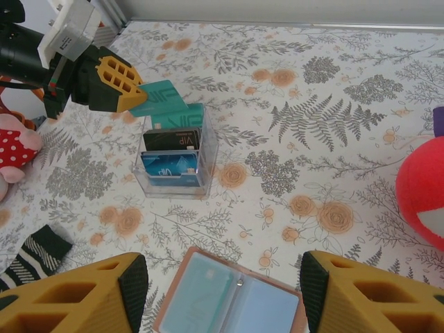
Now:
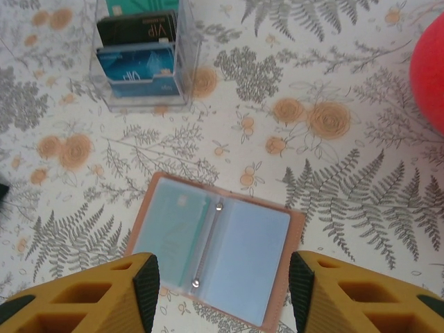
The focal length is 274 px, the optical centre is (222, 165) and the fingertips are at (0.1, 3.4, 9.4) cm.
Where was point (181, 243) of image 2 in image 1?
[205, 312]
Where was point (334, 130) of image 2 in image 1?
[340, 226]
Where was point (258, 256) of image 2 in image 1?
[269, 331]
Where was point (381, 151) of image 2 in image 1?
[379, 248]
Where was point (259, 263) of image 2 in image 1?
out of view
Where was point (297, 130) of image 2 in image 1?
[309, 223]
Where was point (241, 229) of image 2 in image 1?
[257, 305]
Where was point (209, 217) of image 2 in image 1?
[230, 291]
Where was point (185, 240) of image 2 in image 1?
[209, 309]
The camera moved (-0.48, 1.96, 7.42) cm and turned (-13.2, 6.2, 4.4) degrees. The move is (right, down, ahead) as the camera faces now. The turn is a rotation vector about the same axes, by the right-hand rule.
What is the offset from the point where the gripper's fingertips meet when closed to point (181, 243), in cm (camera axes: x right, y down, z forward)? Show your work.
In image 1: (205, 312)
Lens distortion: small
With the camera's turn undone = (205, 312) rotated by (13.2, -6.2, -4.4) degrees = (186, 241)
Parallax in x = 186 − 181 = 5 px, too small to triangulate
Depth ≈ 25.9 cm
Right of the camera = (x − centre x) × depth / focal length = (181 − 222) × 25.9 / 274 = -3.9 cm
Down from the camera = (y − centre y) × depth / focal length = (243 − 165) × 25.9 / 274 = 7.4 cm
Offset = (right, down, depth) − fingertips = (-3.9, 7.4, 25.9) − (0.1, 3.4, 9.4) = (-4.0, 4.0, 16.5) cm
Between the fingers? no
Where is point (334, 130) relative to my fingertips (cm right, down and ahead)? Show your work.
In image 1: (340, 226)
Lens distortion: small
With the camera's turn undone = (340, 226) rotated by (13.2, -6.2, -4.4) degrees = (306, 153)
Parallax in x = 306 − 334 = -28 px
Pixels from centre = 306 − 222 = 84 px
Depth = (focal length × move right − pixels from centre × move ahead) / parallax = (274 × (-0.48) − 84 × 7.42) / (-28) = (-131.52 − 623.28) / (-28) = -754.8 / (-28) = 27.0 cm
Right of the camera ≈ 11.1 cm
Down from the camera ≈ -3.6 cm
Offset = (right, down, depth) − fingertips = (11.1, -3.6, 27.0) − (0.1, 3.4, 9.4) = (11.0, -7.0, 17.6) cm
Between the fingers? no
